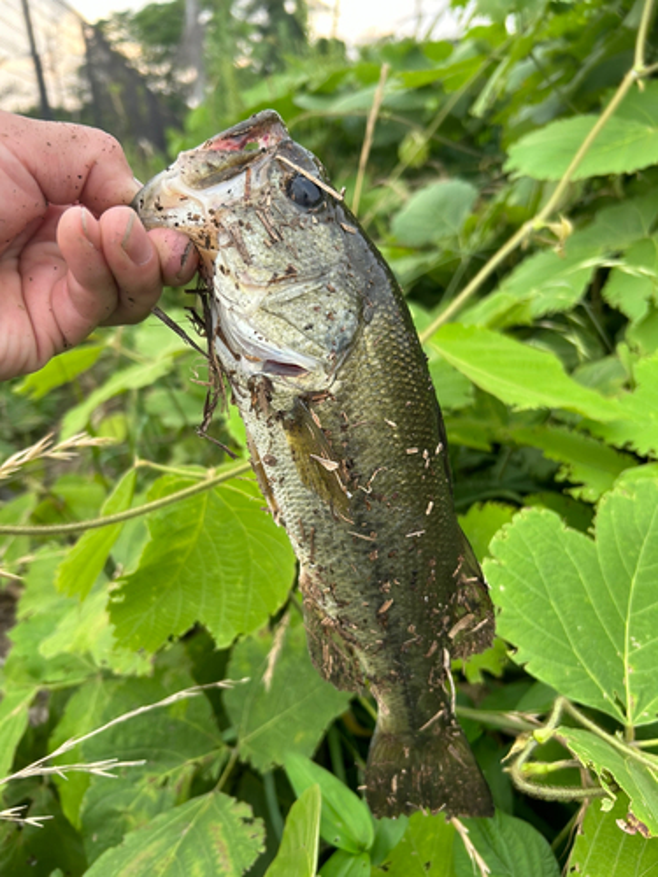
- Quick one: depth of the green leaf at (518, 372) (millimetres)? Answer in a sentence.
- I'd say 358mm.
